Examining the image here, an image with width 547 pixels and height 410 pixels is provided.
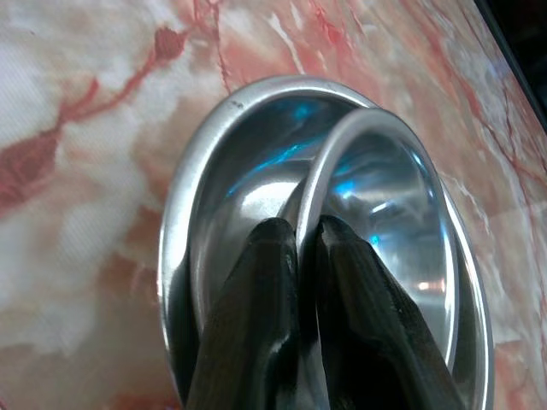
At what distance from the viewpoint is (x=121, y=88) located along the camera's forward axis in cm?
14.0

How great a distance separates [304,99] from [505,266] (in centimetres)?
29.2

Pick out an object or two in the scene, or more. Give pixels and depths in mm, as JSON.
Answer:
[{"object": "small bowl", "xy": [385, 231], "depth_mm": 167}]

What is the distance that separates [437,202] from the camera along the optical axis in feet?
0.539

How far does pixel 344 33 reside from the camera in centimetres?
27.4

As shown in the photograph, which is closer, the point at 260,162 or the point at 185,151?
the point at 185,151

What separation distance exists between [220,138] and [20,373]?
0.086 m

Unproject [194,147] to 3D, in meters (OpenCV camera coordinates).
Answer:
(-0.025, -0.018, 0.104)

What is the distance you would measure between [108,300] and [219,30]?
5.87 inches

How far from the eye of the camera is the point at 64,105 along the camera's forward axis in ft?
0.407

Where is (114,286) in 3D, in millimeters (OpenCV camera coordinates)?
(-53, 26, 113)

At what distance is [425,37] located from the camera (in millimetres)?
401

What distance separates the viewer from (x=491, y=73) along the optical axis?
1.816 feet

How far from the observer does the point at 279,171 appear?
6.48 inches

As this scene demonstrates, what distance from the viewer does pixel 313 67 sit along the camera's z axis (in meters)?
0.231

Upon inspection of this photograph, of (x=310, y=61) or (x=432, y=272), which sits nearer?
(x=432, y=272)

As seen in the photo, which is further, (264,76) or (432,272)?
(264,76)

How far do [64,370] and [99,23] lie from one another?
5.21 inches
